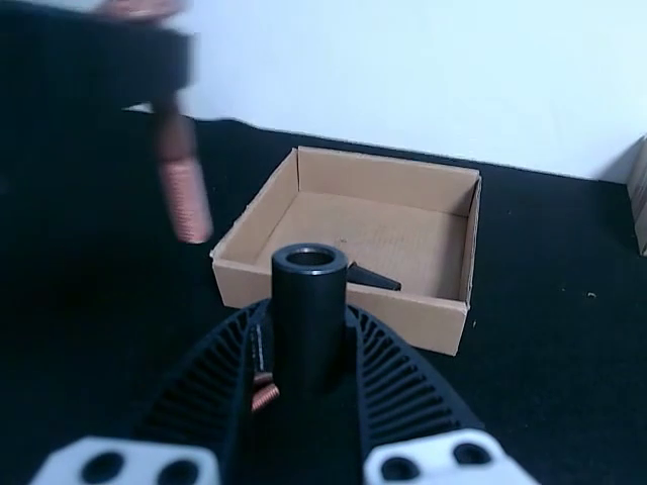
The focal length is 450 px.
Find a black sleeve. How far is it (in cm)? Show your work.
Location: (308, 303)
Edge pixels: (304, 392), (311, 244)
Span in pixels = √((311 − 304)² + (392 − 244)²) = 148 px
Actual span ≈ 3.9 cm
Distance from the camera = focal length × actual span ÷ span in pixels = 450 × 3.9 ÷ 148 = 11.9 cm
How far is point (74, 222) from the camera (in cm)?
37.4
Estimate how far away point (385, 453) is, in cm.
7.5
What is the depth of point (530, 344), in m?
0.279
